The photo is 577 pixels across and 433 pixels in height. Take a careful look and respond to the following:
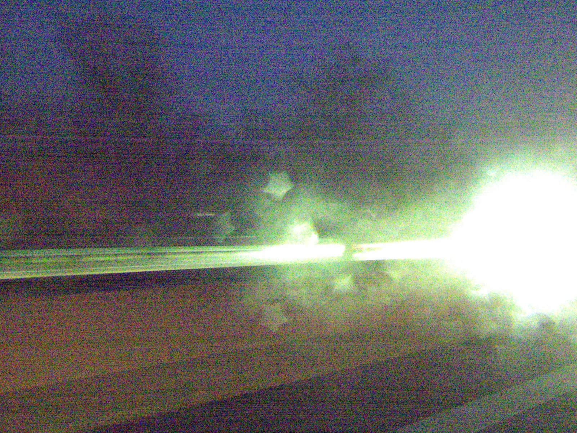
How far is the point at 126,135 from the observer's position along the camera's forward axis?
3181cm

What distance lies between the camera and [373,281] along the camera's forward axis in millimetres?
4046

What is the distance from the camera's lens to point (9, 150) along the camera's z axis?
22549 mm

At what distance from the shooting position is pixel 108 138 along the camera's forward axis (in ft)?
88.6

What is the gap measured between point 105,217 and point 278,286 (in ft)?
89.0

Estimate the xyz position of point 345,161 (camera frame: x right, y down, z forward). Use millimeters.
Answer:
(5237, -4786, 31932)

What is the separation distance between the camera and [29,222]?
27.6 meters

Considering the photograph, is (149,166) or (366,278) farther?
(149,166)

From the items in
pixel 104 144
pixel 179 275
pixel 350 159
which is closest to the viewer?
pixel 179 275

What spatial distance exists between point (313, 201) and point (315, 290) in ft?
104

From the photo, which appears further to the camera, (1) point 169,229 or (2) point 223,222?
(2) point 223,222

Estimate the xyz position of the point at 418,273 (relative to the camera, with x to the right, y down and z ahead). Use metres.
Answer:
(1.66, 0.70, 4.39)

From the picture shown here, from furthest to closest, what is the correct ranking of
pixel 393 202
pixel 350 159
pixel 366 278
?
pixel 393 202
pixel 350 159
pixel 366 278

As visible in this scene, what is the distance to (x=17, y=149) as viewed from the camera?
22765mm

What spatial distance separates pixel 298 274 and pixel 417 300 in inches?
59.6

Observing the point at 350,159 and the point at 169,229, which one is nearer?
the point at 169,229

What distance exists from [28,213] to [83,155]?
490 cm

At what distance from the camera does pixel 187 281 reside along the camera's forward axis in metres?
3.90

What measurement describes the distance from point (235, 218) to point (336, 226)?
34.2 ft

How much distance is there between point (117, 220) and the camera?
27.6 meters

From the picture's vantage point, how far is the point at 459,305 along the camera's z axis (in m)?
4.67

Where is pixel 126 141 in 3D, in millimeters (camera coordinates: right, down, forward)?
(-13905, -6257, 31862)

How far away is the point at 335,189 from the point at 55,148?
93.5 feet
